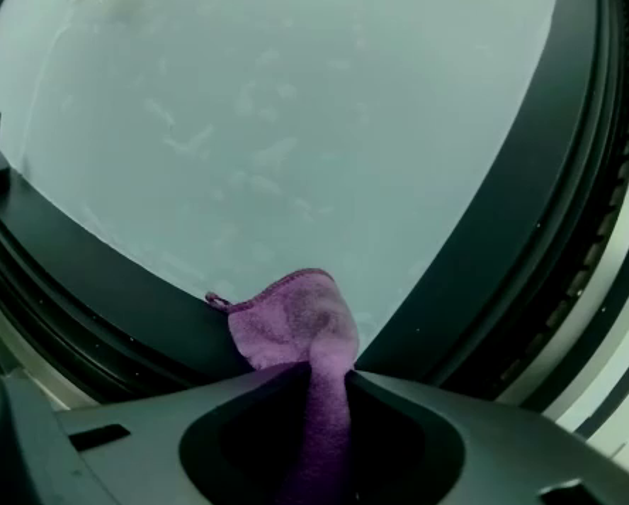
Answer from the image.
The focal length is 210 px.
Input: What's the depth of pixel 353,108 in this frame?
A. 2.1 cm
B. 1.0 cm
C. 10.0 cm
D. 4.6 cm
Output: C
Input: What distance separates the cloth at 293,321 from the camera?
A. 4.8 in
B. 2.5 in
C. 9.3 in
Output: A
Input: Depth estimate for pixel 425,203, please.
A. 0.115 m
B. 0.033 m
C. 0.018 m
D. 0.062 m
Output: A
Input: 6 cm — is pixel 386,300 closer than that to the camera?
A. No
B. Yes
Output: A
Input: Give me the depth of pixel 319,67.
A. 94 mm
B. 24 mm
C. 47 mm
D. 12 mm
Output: A
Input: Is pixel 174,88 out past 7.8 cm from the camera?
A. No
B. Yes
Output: B
